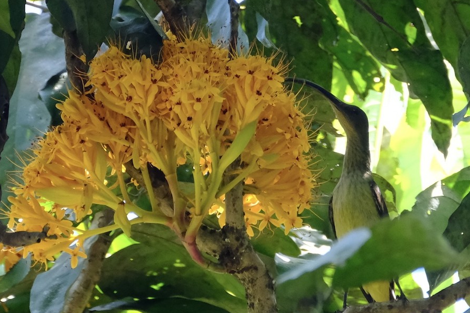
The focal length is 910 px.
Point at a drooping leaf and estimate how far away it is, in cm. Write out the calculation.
Location: (162, 272)
Endpoints: (108, 257), (244, 300)
Size in pixels = √((244 − 108)² + (300 − 257)²) = 143 px
Actual size ≈ 9.0 cm
Depth = focal length × actual size / size in pixels = 910 × 9.0 / 143 = 57.3 cm
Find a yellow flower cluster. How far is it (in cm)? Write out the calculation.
Location: (167, 138)
Endpoints: (20, 181), (301, 113)
Size in pixels = √((301 − 20)² + (181 − 113)²) = 289 px
Actual size ≈ 14.1 cm
Depth = focal length × actual size / size in pixels = 910 × 14.1 / 289 = 44.4 cm
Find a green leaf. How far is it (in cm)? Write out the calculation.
Location: (28, 89)
Endpoints: (3, 196), (48, 15)
Size in pixels = √((48 − 3)² + (196 − 15)²) = 187 px
Actual size ≈ 10.8 cm
Depth = focal length × actual size / size in pixels = 910 × 10.8 / 187 = 52.6 cm
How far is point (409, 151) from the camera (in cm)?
73.6
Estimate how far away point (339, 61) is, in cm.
62.3
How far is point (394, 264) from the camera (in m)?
0.32
